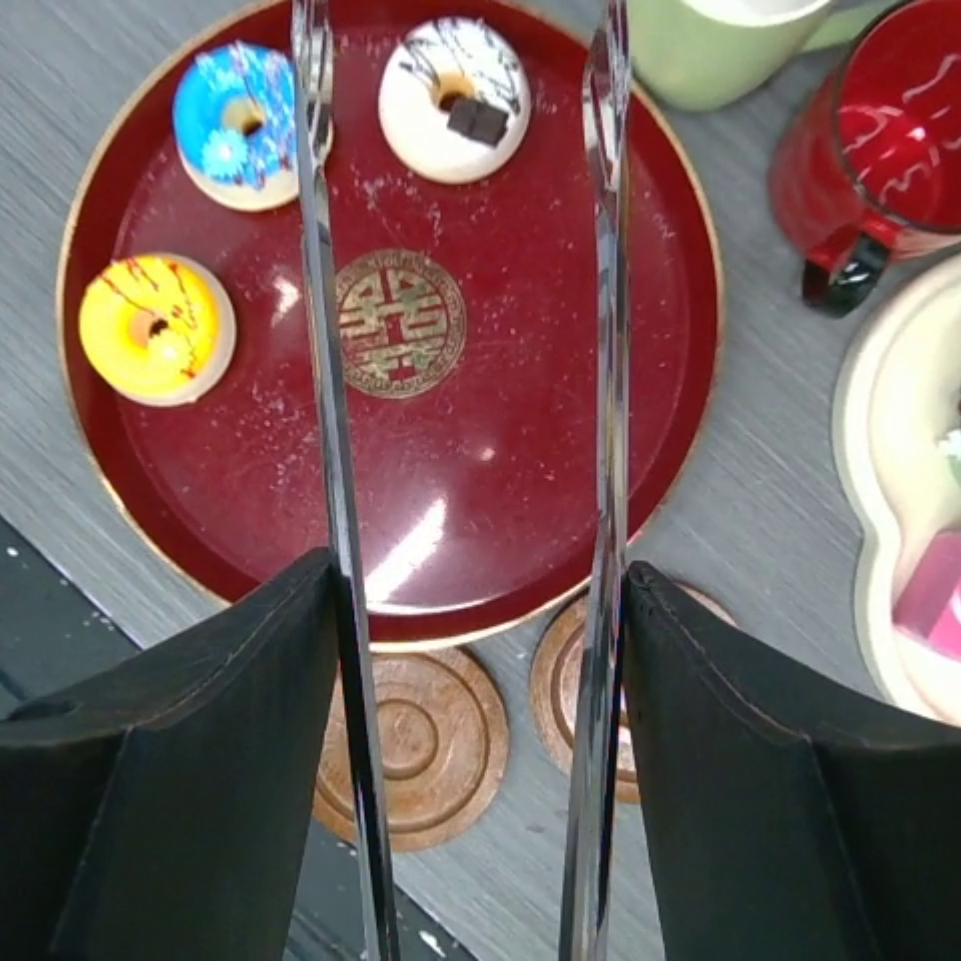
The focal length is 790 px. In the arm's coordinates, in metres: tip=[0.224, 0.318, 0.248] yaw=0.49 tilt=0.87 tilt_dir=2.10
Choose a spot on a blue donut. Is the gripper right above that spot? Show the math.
Blue donut: at (243, 125)
Going straight down, the gripper lands at: (507, 516)
Offset right in the picture ~ -0.120 m
Offset up in the picture ~ 0.177 m
Picture right, in the arm's axes = (cos(yaw), sin(yaw)) = (cos(0.49), sin(0.49)) = (0.882, 0.471)
Picture up, in the arm's axes = (-sin(yaw), cos(yaw)) = (-0.471, 0.882)
Move = offset right * picture right + offset up * picture up = -0.120 * (0.882, 0.471) + 0.177 * (-0.471, 0.882) = (-0.189, 0.100) m
Goal = tip + move = (0.224, 0.318) + (-0.189, 0.100) = (0.035, 0.418) m
Length of the move = sqrt((-0.189)**2 + 0.100**2) = 0.214 m
Lined up (within 0.02 m)? 0.214 >= 0.02, so no
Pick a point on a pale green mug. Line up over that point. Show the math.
Pale green mug: at (729, 41)
Going straight down, the gripper lands at: (507, 516)
Offset right in the picture ~ 0.081 m
Offset up in the picture ~ 0.178 m
Picture right, in the arm's axes = (cos(yaw), sin(yaw)) = (cos(0.49), sin(0.49)) = (0.882, 0.471)
Picture up, in the arm's axes = (-sin(yaw), cos(yaw)) = (-0.471, 0.882)
Move = offset right * picture right + offset up * picture up = 0.081 * (0.882, 0.471) + 0.178 * (-0.471, 0.882) = (-0.012, 0.195) m
Goal = tip + move = (0.224, 0.318) + (-0.012, 0.195) = (0.212, 0.513) m
Length of the move = sqrt((-0.012)**2 + 0.195**2) = 0.195 m
Lined up before the move (within 0.02 m)? 0.195 >= 0.02, so no
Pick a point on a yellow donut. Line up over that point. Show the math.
Yellow donut: at (153, 327)
Going straight down, the gripper lands at: (507, 516)
Offset right in the picture ~ -0.160 m
Offset up in the picture ~ 0.085 m
Picture right, in the arm's axes = (cos(yaw), sin(yaw)) = (cos(0.49), sin(0.49)) = (0.882, 0.471)
Picture up, in the arm's axes = (-sin(yaw), cos(yaw)) = (-0.471, 0.882)
Move = offset right * picture right + offset up * picture up = -0.160 * (0.882, 0.471) + 0.085 * (-0.471, 0.882) = (-0.181, 0.000) m
Goal = tip + move = (0.224, 0.318) + (-0.181, 0.000) = (0.043, 0.318) m
Length of the move = sqrt((-0.181)**2 + 0.000**2) = 0.181 m
Lined up before the move (within 0.02 m)? 0.181 >= 0.02, so no
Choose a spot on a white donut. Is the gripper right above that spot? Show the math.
White donut: at (459, 97)
Going straight down, the gripper lands at: (507, 516)
Offset right in the picture ~ -0.022 m
Offset up in the picture ~ 0.185 m
Picture right, in the arm's axes = (cos(yaw), sin(yaw)) = (cos(0.49), sin(0.49)) = (0.882, 0.471)
Picture up, in the arm's axes = (-sin(yaw), cos(yaw)) = (-0.471, 0.882)
Move = offset right * picture right + offset up * picture up = -0.022 * (0.882, 0.471) + 0.185 * (-0.471, 0.882) = (-0.107, 0.153) m
Goal = tip + move = (0.224, 0.318) + (-0.107, 0.153) = (0.117, 0.471) m
Length of the move = sqrt((-0.107)**2 + 0.153**2) = 0.187 m
Lined up (within 0.02 m)? 0.187 >= 0.02, so no
